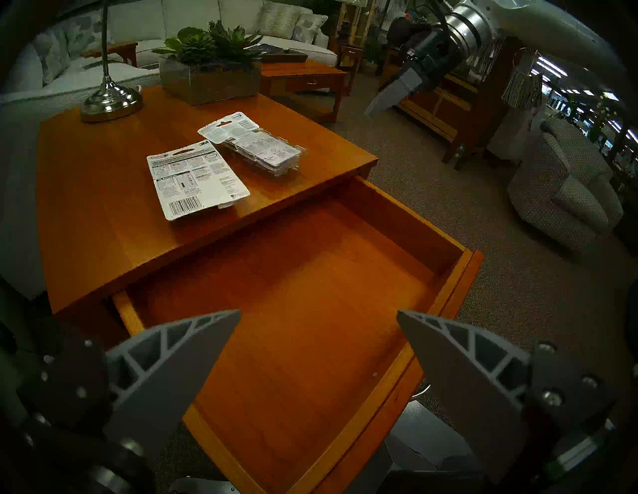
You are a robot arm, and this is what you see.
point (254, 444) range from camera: 0.228 metres
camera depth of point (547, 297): 1.229 metres
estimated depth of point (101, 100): 0.393 metres
